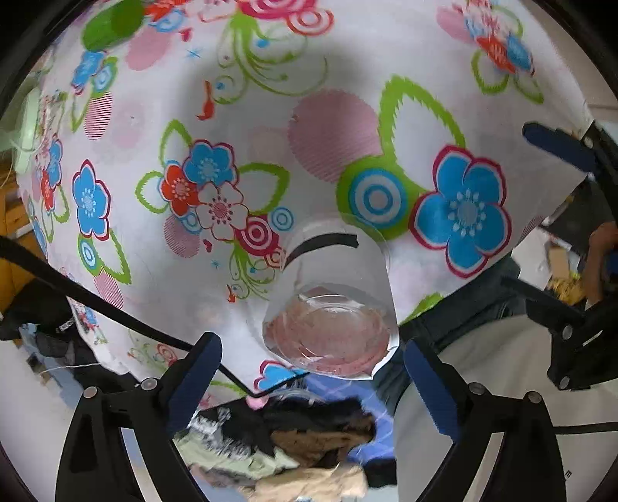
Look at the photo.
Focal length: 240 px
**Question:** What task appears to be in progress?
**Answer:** The gripper appears to be reaching for or releasing a clear cup on the table.

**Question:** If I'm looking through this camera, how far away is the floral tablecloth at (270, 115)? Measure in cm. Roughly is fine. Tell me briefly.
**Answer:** The distance from the camera to the floral tablecloth at (270, 115) is 12 cm.

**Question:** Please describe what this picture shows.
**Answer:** A clear plastic cup with a black stripe lies near a gripper's dark jaws on a white tablecloth with colourful flowers and circles, with green items at the far side and a pile of clothes or fabric beyond the table's edge.

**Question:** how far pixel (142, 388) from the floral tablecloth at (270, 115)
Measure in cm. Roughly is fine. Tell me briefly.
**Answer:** The distance from pixel (142, 388) to the floral tablecloth at (270, 115) is 16 cm.

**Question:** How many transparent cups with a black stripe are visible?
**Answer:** There is one transparent cup with a black stripe.

